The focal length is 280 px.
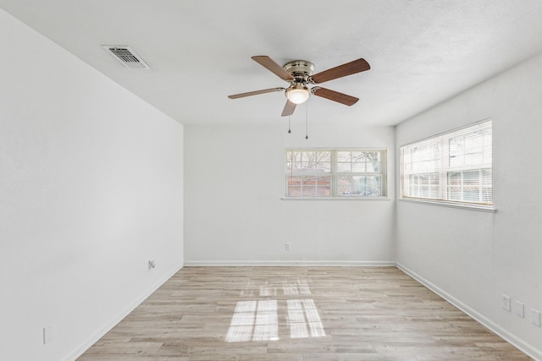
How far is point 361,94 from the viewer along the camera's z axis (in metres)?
3.05

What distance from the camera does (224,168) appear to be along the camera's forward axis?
185 inches

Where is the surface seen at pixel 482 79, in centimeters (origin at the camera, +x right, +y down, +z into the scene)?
(203, -97, 264)

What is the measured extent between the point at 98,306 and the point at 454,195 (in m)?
3.94

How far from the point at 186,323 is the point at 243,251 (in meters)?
1.98

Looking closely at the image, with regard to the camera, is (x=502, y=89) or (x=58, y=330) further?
(x=502, y=89)

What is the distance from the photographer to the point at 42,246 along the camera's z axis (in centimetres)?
187

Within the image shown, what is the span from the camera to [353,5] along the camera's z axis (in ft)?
5.00

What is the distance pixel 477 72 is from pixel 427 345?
2444 millimetres

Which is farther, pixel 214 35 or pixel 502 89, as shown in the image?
pixel 502 89

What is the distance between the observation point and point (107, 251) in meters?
2.62

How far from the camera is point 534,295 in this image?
2176mm

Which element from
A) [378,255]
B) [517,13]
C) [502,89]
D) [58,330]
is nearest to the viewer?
[517,13]

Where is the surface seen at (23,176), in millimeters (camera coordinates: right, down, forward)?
(-1571, -27, 1745)

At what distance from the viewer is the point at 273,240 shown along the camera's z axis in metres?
4.68

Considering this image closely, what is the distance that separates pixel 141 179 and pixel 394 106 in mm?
3252

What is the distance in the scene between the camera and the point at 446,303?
10.5ft

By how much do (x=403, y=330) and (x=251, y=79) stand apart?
278 centimetres

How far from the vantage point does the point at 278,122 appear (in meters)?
4.42

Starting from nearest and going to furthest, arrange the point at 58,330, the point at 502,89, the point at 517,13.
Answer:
the point at 517,13 → the point at 58,330 → the point at 502,89

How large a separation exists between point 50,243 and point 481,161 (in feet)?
12.7

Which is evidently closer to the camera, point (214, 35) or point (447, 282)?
point (214, 35)

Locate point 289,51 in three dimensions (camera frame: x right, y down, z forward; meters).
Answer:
(0.13, -0.95, 2.04)
